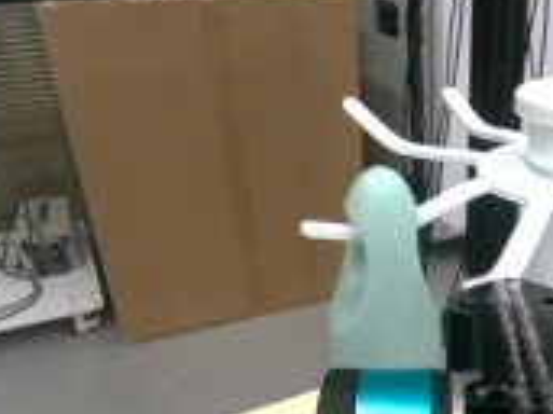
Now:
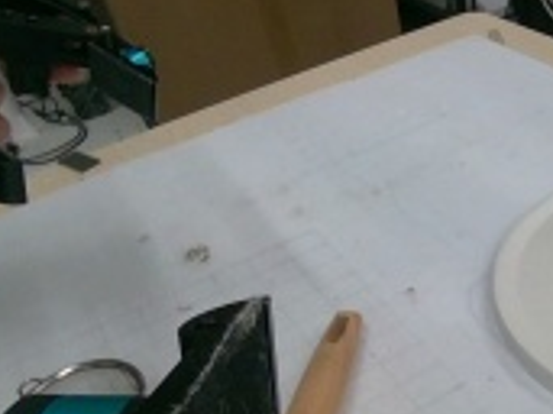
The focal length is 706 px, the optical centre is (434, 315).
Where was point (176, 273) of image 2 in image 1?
out of view
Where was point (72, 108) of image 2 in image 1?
[31, 264]
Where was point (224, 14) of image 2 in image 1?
[196, 211]
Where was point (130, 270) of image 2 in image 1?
out of view
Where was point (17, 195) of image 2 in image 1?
moved
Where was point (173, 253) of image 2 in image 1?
out of view
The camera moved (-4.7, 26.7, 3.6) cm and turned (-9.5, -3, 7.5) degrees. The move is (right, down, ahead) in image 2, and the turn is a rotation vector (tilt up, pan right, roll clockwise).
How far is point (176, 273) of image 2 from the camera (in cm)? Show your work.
Match in image 1: out of view, so can't triangulate
Estimated depth ≈ 44.9 cm
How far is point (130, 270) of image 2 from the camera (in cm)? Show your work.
Match in image 1: out of view, so can't triangulate
Estimated depth ≈ 45.9 cm
